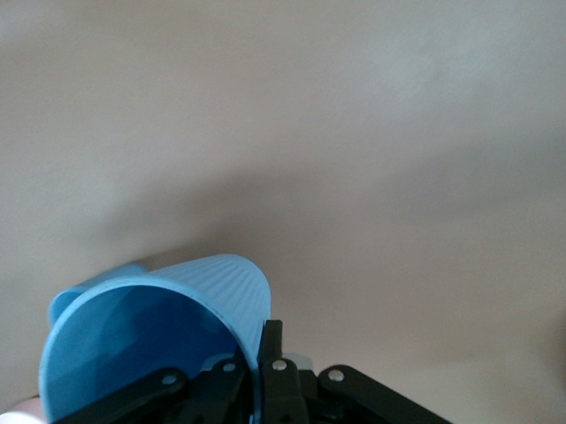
Measure the straight-line distance from pixel (x=330, y=378) to pixel (x=209, y=45). Report lengths in mm. No need to be exact. Answer in JSON.
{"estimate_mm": 394}

I'd like to know the distance between pixel (x=167, y=59) and pixel (x=93, y=111). Report lengths in mm. No need to be exact. Answer in JSON.
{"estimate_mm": 121}

200 mm: is pixel (x=209, y=45) farther than that from the camera? Answer in JSON.
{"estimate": true}

Estimate how far from the lens pixel (x=395, y=269) is. Report lengths in mm. No need to be exact. Answer in JSON.
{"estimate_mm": 437}

Looking at this photo, what's the depth of pixel (x=54, y=254) in mm? No need to be exact. Answer in JSON.
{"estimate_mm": 499}

Give me the direct distance from pixel (x=147, y=403) to pixel (x=395, y=269). Report lengths in mm. No need to be exact. Answer in JSON.
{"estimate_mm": 385}

